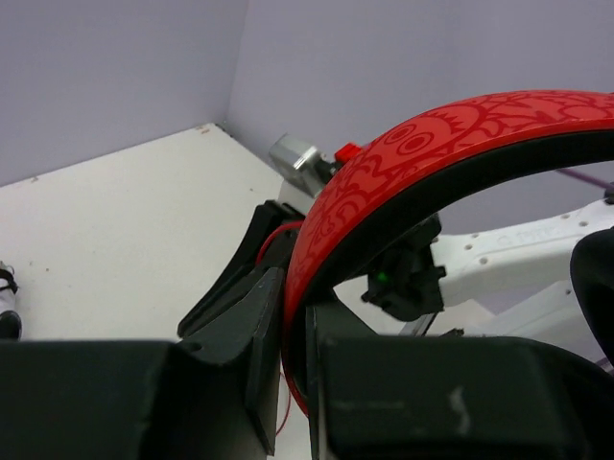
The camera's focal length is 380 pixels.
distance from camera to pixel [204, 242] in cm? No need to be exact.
It's 71 cm away.
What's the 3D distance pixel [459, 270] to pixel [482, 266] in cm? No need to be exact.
approx 2 cm
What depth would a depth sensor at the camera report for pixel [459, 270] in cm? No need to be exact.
36 cm, roughly.
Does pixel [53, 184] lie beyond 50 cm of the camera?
Yes
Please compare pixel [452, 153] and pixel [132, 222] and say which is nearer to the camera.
Looks like pixel [452, 153].
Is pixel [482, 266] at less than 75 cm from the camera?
Yes
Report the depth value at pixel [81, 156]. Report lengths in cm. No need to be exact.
75 cm.
